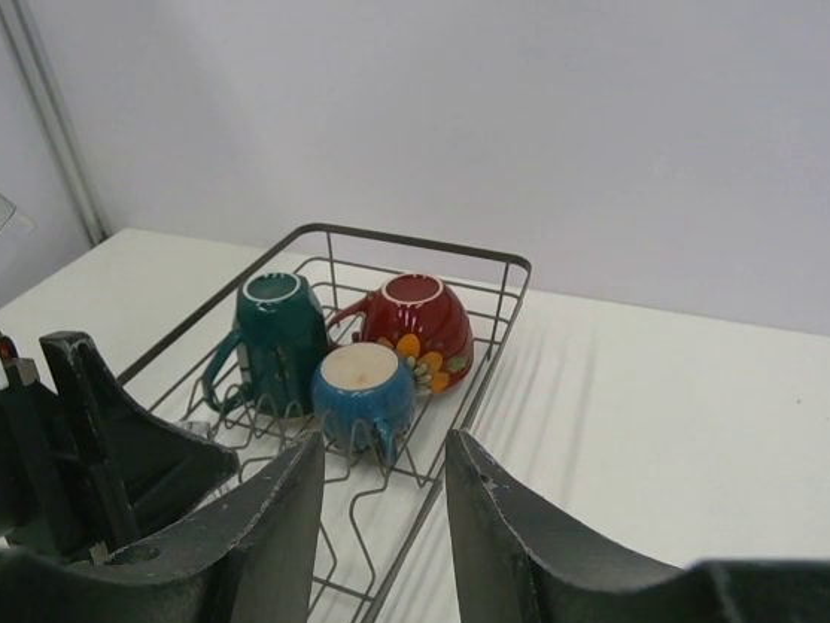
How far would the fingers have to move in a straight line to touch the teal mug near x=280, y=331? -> ~323 mm
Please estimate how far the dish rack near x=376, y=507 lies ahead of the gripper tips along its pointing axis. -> ~130 mm
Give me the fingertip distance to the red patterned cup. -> ~357 mm
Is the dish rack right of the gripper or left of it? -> left
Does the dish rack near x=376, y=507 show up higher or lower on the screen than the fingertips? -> lower
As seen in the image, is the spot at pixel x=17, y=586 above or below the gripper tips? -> below
